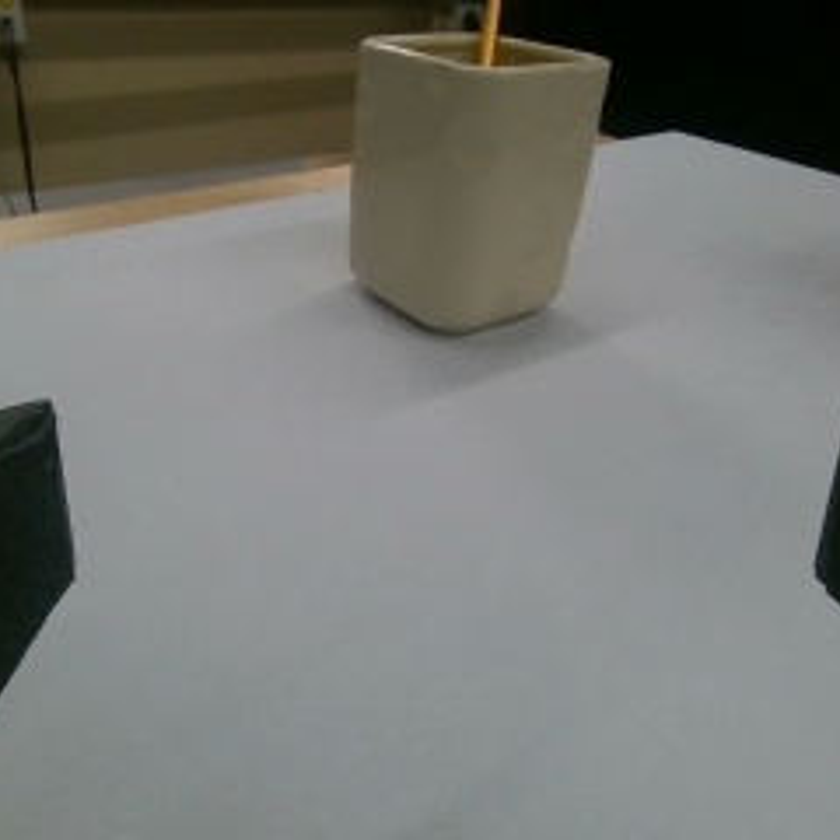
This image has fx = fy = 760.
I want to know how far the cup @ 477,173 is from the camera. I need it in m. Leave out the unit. 0.283
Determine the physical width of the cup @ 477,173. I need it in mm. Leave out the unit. 95
